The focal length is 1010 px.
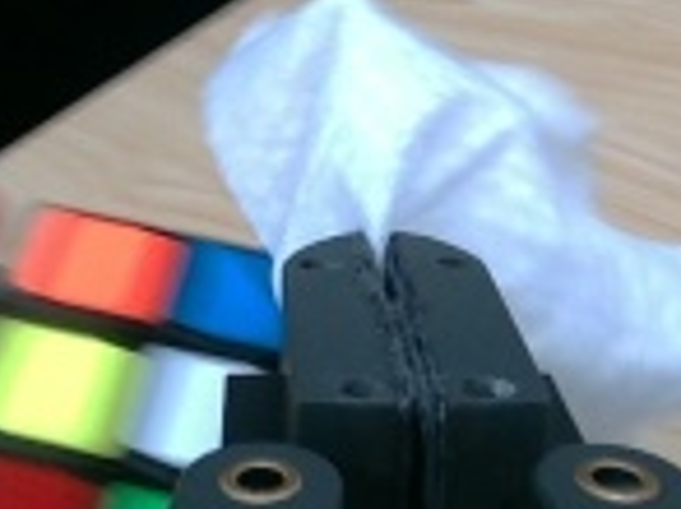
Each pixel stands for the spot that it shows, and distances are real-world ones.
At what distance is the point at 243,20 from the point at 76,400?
1.228ft

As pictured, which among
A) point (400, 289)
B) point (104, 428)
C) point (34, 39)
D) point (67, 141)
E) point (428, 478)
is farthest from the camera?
point (34, 39)

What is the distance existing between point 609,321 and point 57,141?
366 mm

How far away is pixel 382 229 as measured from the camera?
0.389 feet

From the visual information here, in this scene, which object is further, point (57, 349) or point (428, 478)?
point (57, 349)

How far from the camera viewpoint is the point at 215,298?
0.148 meters

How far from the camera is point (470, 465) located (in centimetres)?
7.5

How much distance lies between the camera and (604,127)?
1.117 ft

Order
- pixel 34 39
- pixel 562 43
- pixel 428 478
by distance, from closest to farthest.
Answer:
pixel 428 478, pixel 562 43, pixel 34 39

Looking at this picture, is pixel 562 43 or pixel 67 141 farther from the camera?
pixel 67 141

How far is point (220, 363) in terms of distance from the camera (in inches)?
5.53

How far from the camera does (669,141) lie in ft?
1.066

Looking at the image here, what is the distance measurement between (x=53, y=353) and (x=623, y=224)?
201 mm

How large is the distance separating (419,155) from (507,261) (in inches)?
0.67

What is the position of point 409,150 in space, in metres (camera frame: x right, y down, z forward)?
(0.008, -0.013, 0.122)

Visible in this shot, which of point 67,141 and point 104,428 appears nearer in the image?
point 104,428

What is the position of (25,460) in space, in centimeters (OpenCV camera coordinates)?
(-4.3, 2.8, 13.6)

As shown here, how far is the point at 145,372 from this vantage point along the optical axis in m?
0.141

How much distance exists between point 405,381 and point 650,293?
0.056 meters

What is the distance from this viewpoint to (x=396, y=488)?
7.9cm

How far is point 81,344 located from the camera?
14.6 centimetres

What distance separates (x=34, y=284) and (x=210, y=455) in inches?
3.53

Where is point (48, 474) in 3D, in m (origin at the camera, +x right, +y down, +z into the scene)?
(-0.040, 0.030, 0.135)
